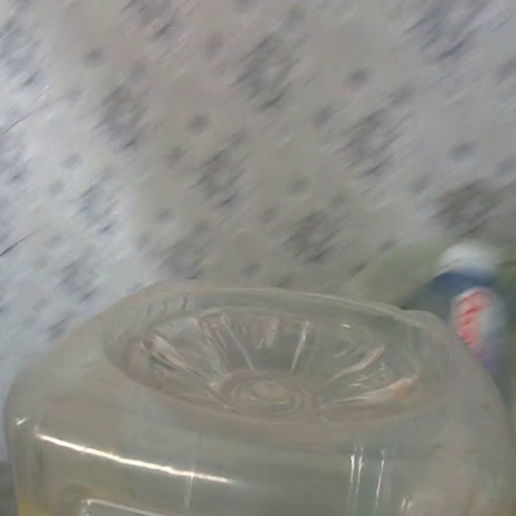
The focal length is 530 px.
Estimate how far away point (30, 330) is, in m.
0.578
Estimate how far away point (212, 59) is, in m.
0.360
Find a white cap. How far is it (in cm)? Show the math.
Location: (478, 257)
Opposite edges: (442, 254), (500, 258)
Apparent size = sqrt((500 - 442)**2 + (258 - 254)**2) = 58 px
True size ~ 3.6 cm
Distance from the camera = focal length * true size / apparent size = 530 * 3.6 / 58 = 32.9 cm
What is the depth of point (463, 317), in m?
0.297
